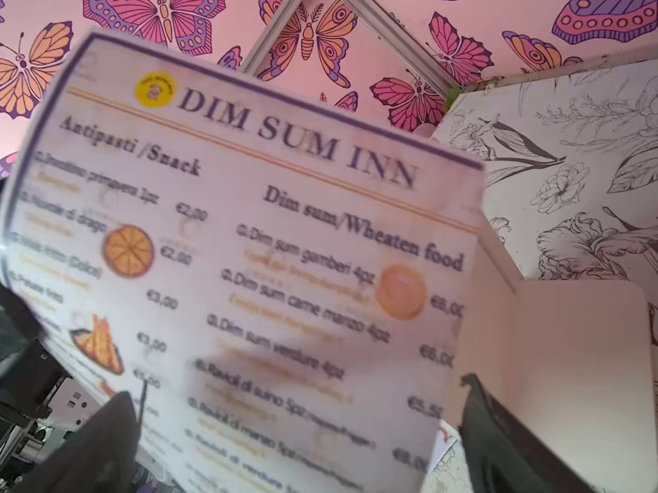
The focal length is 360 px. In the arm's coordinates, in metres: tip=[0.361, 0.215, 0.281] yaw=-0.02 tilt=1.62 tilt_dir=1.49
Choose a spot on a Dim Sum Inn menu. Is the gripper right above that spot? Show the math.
Dim Sum Inn menu: at (248, 282)
Where the gripper would land: (298, 412)
Error right in the picture: about 0.017 m (measured parallel to the ground, though from here the point appears left of the landing spot)
Error up in the picture: about 0.009 m
Picture right, in the arm's axes = (cos(yaw), sin(yaw)) = (cos(-0.02), sin(-0.02)) = (1.000, -0.020)
Picture up, in the arm's axes = (-sin(yaw), cos(yaw)) = (0.020, 1.000)
Move = error right * picture right + error up * picture up = 0.017 * (1.000, -0.020) + 0.009 * (0.020, 1.000) = (0.017, 0.009) m
Target = tip + move = (0.361, 0.215) + (0.017, 0.009) = (0.378, 0.224) m
Distance to move = sqrt(0.017^2 + 0.009^2) = 0.019 m
Lined up (within 0.02 m)? 0.019 < 0.02, so yes
